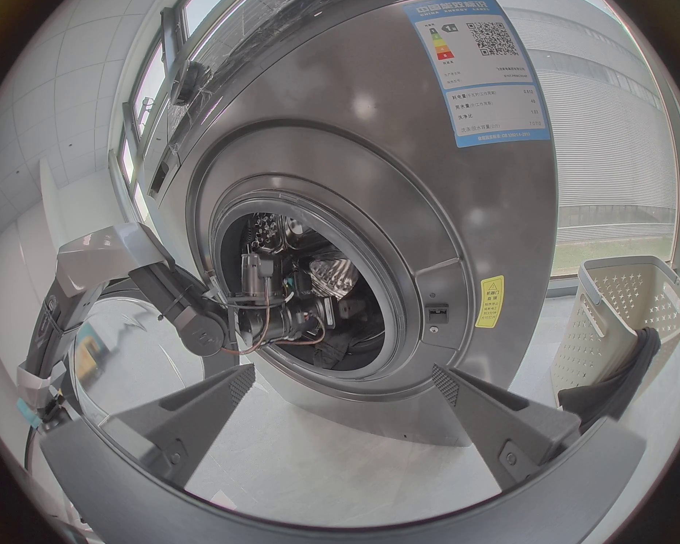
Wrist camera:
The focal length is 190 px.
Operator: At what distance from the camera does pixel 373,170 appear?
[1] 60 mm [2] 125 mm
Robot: 2
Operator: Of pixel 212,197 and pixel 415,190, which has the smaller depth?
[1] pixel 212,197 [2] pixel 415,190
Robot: 2
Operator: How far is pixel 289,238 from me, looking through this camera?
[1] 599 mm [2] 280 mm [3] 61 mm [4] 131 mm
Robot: 1
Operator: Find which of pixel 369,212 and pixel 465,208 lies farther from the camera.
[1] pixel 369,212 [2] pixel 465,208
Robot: 1
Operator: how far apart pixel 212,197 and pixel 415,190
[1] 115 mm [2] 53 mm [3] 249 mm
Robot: 3
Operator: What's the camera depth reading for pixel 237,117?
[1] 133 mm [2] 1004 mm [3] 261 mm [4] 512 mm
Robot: 1
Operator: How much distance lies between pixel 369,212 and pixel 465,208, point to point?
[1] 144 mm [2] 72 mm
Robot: 2
